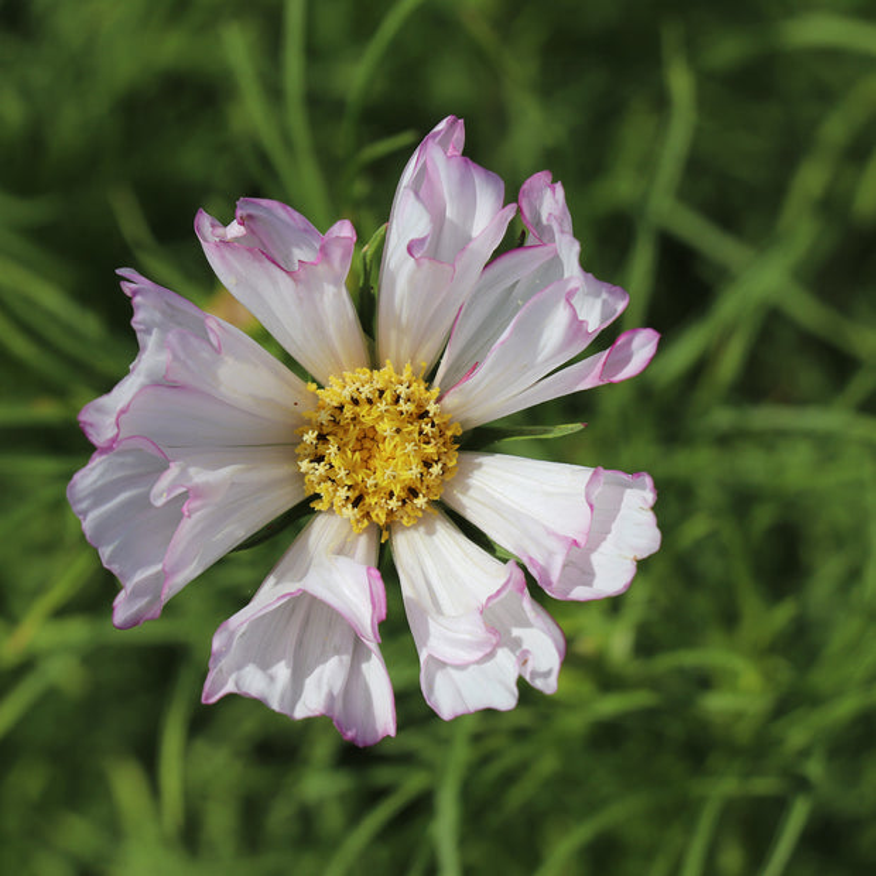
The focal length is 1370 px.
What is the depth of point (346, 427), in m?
0.16
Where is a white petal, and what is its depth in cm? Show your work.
Location: (434, 245)
Edges: (403, 363), (459, 123)
Apparent span = sqrt((459 - 403)^2 + (363 - 123)^2) = 246 px
Actual span ≈ 2.6 cm
Distance = focal length * actual span / apparent span = 1370 * 2.6 / 246 = 14.5 cm
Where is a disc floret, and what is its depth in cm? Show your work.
Location: (376, 447)
Edges: (356, 531), (406, 365)
Apparent span = sqrt((406 - 356)^2 + (531 - 365)^2) = 173 px
Actual span ≈ 2.0 cm
Distance = focal length * actual span / apparent span = 1370 * 2.0 / 173 = 15.8 cm
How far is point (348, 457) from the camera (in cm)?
15.7
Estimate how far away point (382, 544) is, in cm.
15.9
